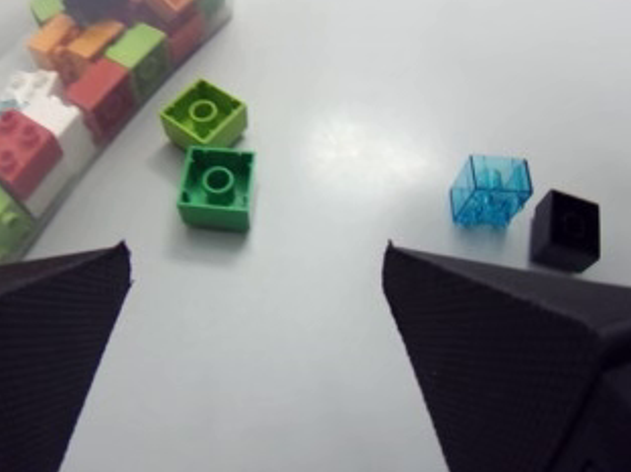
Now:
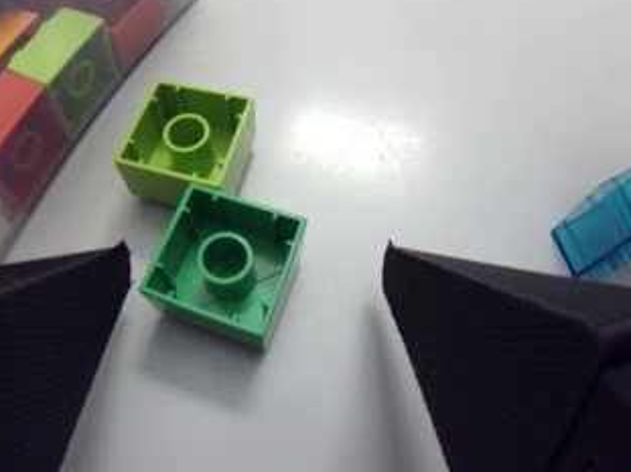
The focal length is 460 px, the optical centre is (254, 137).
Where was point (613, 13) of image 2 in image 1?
[548, 51]
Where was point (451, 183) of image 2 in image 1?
[369, 153]
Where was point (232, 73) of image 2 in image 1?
[243, 74]
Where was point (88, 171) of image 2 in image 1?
[146, 123]
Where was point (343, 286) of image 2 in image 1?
[288, 202]
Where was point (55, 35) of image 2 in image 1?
[135, 39]
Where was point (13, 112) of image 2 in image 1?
[108, 82]
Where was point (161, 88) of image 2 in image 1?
[199, 81]
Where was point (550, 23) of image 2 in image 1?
[483, 56]
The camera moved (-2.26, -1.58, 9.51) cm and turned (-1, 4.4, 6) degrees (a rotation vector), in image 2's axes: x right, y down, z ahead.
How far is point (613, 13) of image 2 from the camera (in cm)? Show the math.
In image 1: (548, 51)
Lens distortion: too large to triangulate
Estimated depth: about 19.4 cm
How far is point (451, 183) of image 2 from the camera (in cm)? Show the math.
In image 1: (369, 153)
Lens distortion: too large to triangulate
Estimated depth: about 14.0 cm
